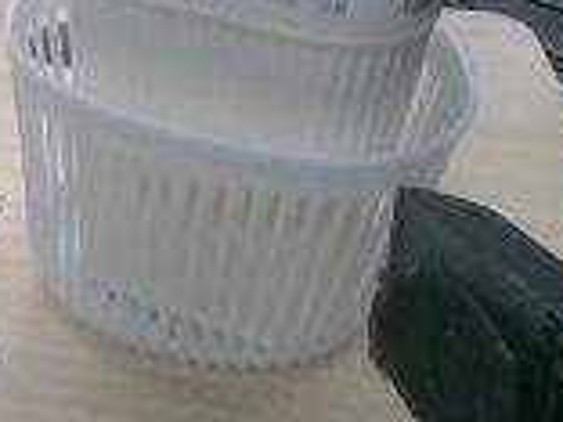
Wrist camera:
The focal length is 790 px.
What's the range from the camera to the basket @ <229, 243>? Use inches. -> about 8.5 inches
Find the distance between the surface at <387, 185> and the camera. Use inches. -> about 8.2 inches
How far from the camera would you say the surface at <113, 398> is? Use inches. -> about 9.5 inches
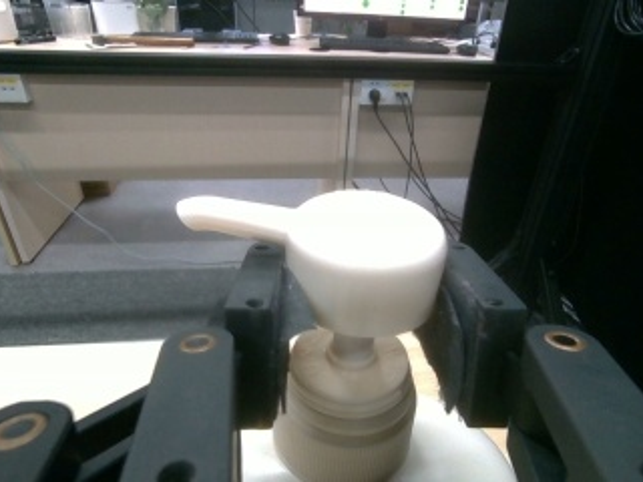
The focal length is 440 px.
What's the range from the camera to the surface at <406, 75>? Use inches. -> about 37.6 inches
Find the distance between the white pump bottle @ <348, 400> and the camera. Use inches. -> about 3.4 inches
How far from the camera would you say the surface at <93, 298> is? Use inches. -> about 56.4 inches
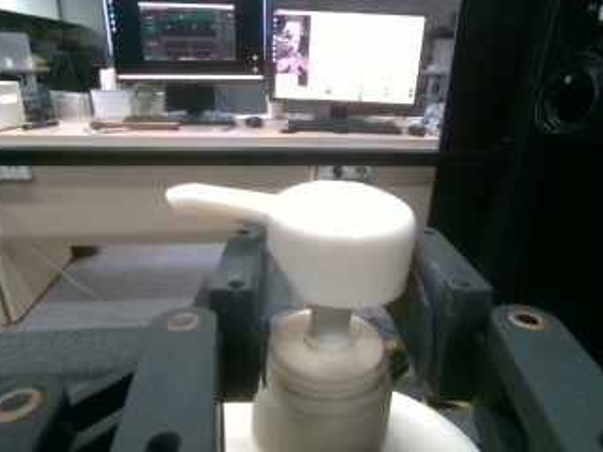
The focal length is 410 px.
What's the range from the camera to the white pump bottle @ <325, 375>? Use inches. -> about 3.4 inches
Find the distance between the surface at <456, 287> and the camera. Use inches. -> about 3.0 inches
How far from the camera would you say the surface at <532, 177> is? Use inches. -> about 41.0 inches
